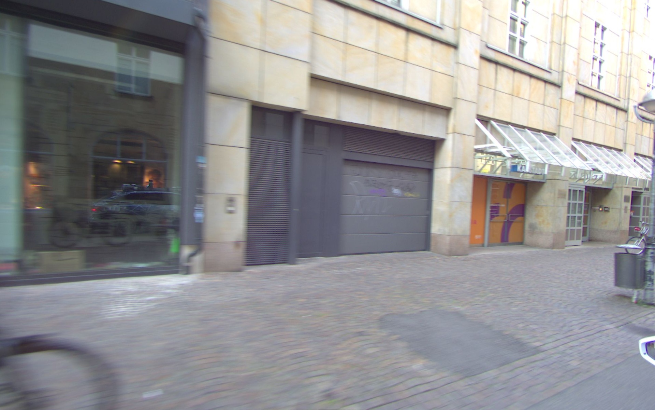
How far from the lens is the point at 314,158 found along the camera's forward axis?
7.75 m

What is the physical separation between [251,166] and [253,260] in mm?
1796

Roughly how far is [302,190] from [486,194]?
7105 millimetres

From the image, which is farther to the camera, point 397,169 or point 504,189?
point 504,189

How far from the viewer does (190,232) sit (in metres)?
5.77

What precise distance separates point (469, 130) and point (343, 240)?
15.3ft

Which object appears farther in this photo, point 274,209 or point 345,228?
point 345,228

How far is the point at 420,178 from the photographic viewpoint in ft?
31.6

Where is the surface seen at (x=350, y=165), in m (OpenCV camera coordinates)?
(0.50, -1.01, 8.37)

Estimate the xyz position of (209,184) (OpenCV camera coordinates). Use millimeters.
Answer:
(-2166, -401, 6022)

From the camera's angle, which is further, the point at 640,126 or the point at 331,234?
the point at 640,126

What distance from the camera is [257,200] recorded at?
269 inches

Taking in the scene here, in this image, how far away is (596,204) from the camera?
15.1 meters

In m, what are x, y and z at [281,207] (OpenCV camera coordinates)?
(-1.02, 0.00, 7.06)

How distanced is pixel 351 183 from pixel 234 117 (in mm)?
3407

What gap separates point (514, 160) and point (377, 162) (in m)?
7.11

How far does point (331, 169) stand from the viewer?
801 cm

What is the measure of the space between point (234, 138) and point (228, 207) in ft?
3.97

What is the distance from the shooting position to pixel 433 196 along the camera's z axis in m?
9.59

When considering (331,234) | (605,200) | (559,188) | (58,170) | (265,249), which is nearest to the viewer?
(265,249)

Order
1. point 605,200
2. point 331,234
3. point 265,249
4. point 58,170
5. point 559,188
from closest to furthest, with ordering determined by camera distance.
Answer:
point 265,249 → point 331,234 → point 58,170 → point 559,188 → point 605,200

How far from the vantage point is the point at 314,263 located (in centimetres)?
721

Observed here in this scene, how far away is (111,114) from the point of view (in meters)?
11.1
